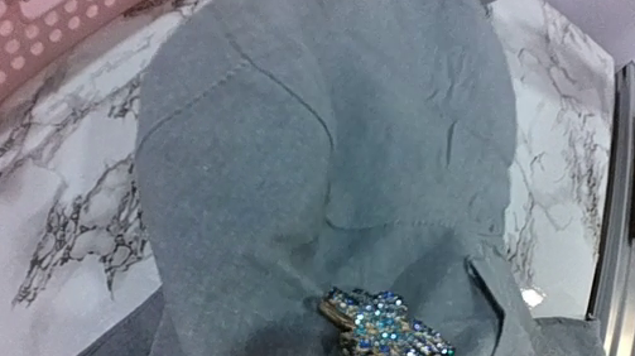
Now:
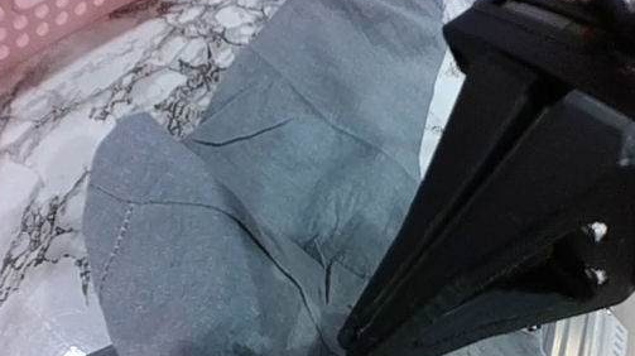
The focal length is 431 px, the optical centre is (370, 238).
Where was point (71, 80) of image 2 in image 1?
[89, 81]
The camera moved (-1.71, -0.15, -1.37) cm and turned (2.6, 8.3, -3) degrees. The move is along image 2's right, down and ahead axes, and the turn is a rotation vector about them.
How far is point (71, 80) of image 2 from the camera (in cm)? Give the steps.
Same point in image 1: (89, 81)
Lens distortion: too large to triangulate
Estimated depth ≈ 21.0 cm
